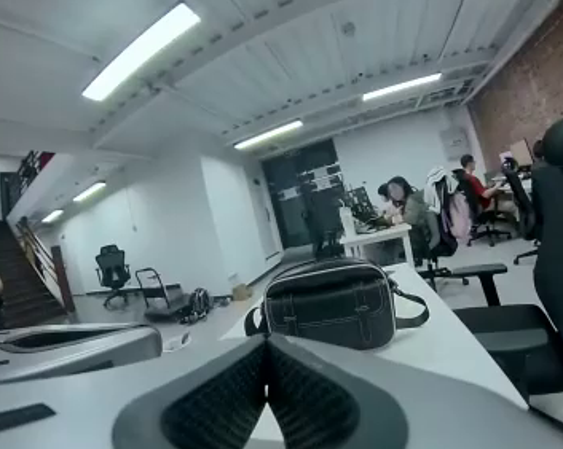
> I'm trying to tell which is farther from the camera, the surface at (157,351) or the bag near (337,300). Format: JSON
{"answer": "bag near (337,300)"}
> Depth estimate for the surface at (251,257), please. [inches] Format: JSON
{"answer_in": 170}
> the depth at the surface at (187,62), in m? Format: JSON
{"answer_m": 2.03}
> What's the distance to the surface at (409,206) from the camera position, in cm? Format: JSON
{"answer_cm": 213}
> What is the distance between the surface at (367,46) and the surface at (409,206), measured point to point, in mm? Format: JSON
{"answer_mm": 2042}
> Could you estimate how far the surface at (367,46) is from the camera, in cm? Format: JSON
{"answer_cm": 249}
